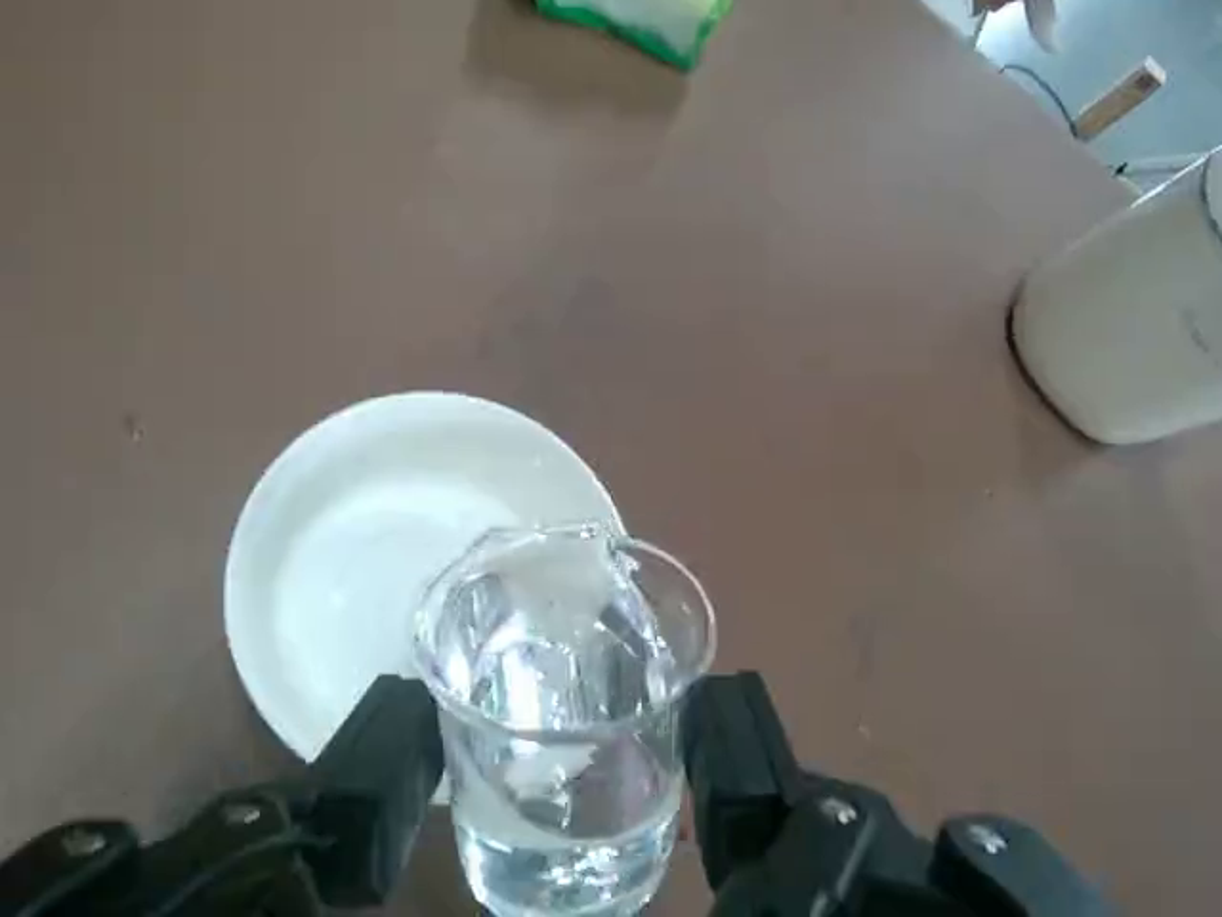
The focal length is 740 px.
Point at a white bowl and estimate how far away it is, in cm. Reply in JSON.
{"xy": [379, 495], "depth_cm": 24.8}
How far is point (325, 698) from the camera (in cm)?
22.1
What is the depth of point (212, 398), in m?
0.249
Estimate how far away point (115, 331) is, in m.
0.243
